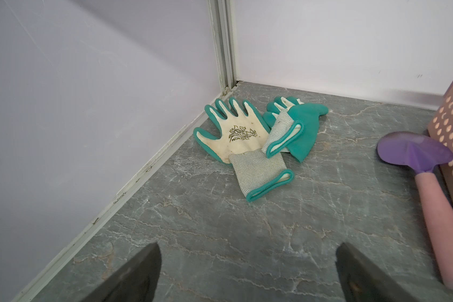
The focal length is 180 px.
Please estimate the fingertips' distance from the purple trowel @ x=407, y=148. Answer: approx. 25.5 centimeters
